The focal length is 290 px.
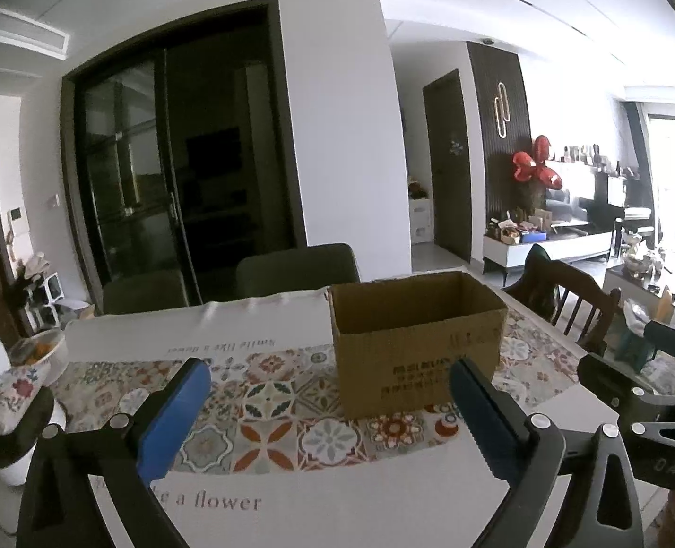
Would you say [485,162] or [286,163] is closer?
[286,163]

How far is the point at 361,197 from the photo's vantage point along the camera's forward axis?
154.5 centimetres

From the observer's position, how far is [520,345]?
47.5cm

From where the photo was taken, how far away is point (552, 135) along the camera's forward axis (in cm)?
225.0

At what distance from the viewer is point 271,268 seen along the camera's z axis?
866 mm

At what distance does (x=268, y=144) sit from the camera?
150.7 cm

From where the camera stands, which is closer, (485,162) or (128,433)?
(128,433)

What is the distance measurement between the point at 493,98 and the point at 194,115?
2552 mm

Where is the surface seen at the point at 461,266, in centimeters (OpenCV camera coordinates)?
(136.0, -8.8, 298.4)

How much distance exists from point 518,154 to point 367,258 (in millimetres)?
1975

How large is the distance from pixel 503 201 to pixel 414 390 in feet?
8.948

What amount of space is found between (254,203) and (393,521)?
5.562 ft

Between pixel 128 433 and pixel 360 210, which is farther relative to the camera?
pixel 360 210

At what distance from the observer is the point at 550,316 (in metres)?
0.726

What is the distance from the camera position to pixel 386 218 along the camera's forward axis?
1603 mm

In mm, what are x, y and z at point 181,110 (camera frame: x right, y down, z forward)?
(-927, -985, 1356)

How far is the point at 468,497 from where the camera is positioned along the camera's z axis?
0.755 feet

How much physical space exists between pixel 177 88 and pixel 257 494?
6.370 ft

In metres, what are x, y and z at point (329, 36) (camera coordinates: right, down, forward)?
(-0.034, -1.314, 1.206)

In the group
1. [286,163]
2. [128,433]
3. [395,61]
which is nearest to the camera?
[128,433]

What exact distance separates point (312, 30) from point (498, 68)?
201.8cm

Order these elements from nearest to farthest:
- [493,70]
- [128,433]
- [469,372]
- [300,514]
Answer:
[128,433] < [469,372] < [300,514] < [493,70]

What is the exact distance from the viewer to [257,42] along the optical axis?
1.307m
